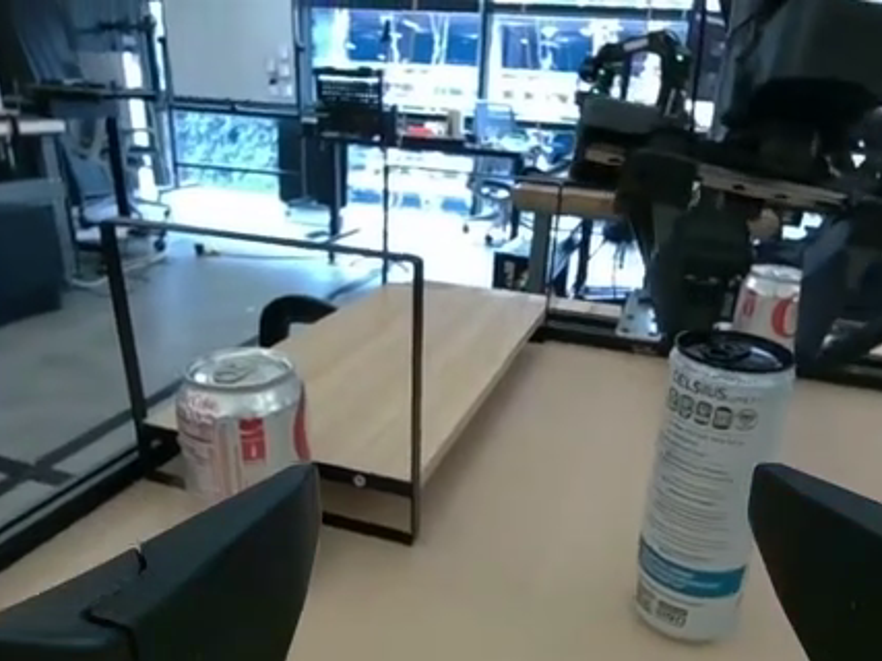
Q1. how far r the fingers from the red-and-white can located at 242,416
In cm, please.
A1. 27.5

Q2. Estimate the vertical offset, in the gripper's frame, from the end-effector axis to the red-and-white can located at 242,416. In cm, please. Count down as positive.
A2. 8.3

